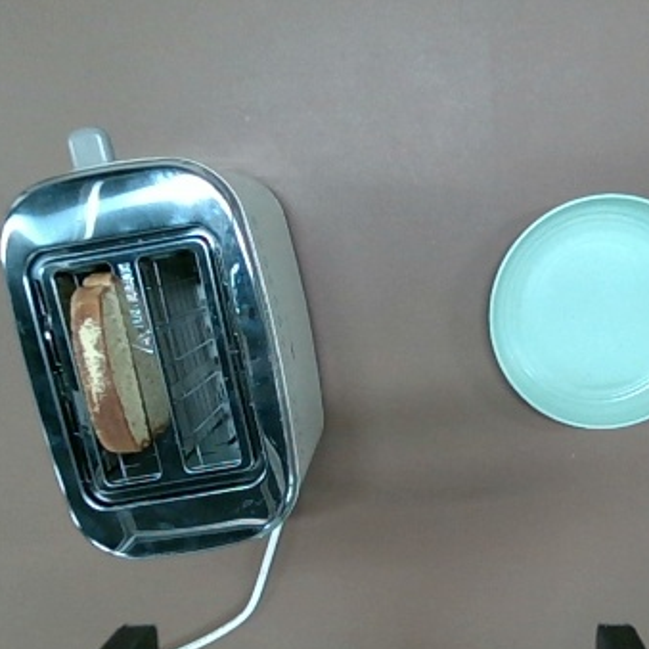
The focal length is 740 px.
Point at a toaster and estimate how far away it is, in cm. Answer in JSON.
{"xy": [194, 242], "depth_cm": 44.2}
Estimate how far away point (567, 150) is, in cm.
61.6
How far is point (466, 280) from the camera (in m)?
0.634
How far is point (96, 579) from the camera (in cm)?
67.6
